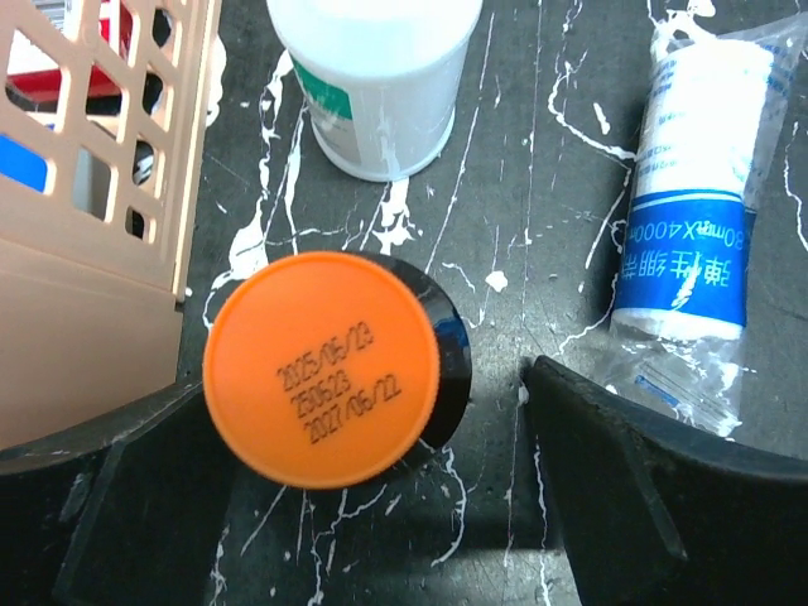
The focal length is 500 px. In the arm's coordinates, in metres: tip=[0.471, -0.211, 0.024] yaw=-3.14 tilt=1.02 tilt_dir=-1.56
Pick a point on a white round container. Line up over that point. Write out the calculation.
White round container: at (376, 62)
Going straight down, the gripper lands at: (388, 369)
Gap right in the picture ≈ -0.001 m
Gap up in the picture ≈ 0.059 m
Picture right, in the arm's axes = (cos(yaw), sin(yaw)) = (cos(-3.14), sin(-3.14)) = (-1.000, -0.002)
Picture up, in the arm's axes = (-sin(yaw), cos(yaw)) = (0.002, -1.000)
Move = gap right × picture right + gap up × picture up = -0.001 × (-1.000, -0.002) + 0.059 × (0.002, -1.000) = (0.001, -0.059) m
Goal = tip + move = (0.471, -0.211) + (0.001, -0.059) = (0.472, -0.270) m
Length of the move = √(0.001² + (-0.059)²) = 0.059 m
Lined up to begin with (within 0.02 m)? 0.059 ≥ 0.02, so no
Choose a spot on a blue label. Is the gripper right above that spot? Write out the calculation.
Blue label: at (686, 251)
Going straight down, the gripper lands at: (388, 369)
Gap right in the picture ≈ 0.078 m
Gap up in the picture ≈ 0.030 m
Picture right, in the arm's axes = (cos(yaw), sin(yaw)) = (cos(-3.14), sin(-3.14)) = (-1.000, -0.002)
Picture up, in the arm's axes = (-sin(yaw), cos(yaw)) = (0.002, -1.000)
Move = gap right × picture right + gap up × picture up = 0.078 × (-1.000, -0.002) + 0.030 × (0.002, -1.000) = (-0.078, -0.030) m
Goal = tip + move = (0.471, -0.211) + (-0.078, -0.030) = (0.393, -0.241) m
Length of the move = √((-0.078)² + (-0.030)²) = 0.084 m
Lined up (within 0.02 m)? 0.084 ≥ 0.02, so no
